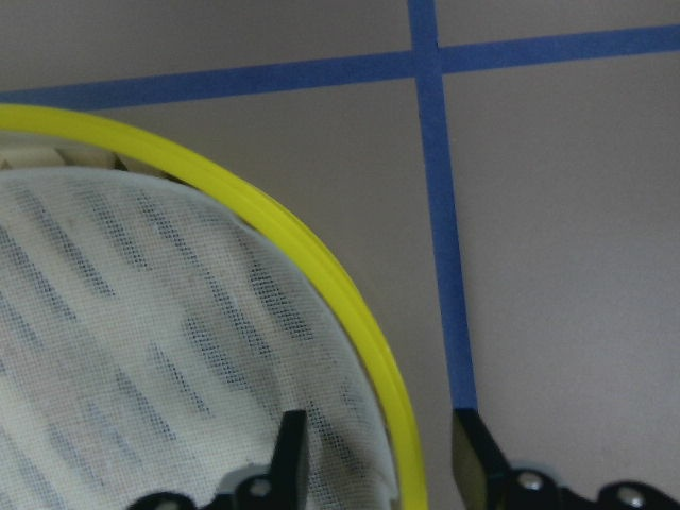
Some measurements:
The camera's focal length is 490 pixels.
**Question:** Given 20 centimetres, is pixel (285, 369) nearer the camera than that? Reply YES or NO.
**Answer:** YES

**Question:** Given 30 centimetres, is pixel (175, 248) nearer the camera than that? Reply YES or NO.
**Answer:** YES

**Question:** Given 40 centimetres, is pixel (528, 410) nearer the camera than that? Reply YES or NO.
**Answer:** YES

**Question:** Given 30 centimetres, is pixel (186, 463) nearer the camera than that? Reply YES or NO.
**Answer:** YES

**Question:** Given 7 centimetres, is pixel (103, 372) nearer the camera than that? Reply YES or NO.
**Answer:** NO

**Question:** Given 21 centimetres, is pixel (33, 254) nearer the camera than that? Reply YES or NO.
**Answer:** YES

